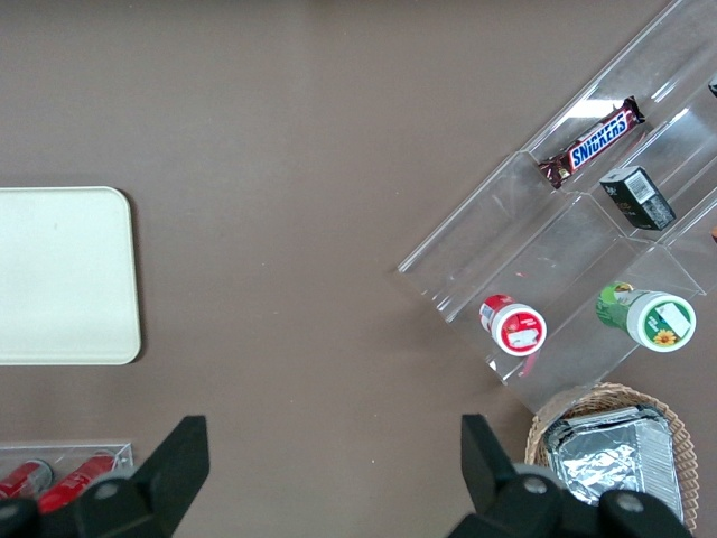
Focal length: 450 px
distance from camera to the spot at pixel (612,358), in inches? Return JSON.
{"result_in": 22.9}

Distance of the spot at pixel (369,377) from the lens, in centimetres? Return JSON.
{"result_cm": 64.2}

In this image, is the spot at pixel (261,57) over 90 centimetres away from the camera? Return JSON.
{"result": false}

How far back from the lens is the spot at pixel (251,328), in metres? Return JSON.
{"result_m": 0.639}

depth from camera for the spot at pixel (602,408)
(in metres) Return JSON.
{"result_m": 0.589}

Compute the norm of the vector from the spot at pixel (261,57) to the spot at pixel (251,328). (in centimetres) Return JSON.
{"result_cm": 36.9}

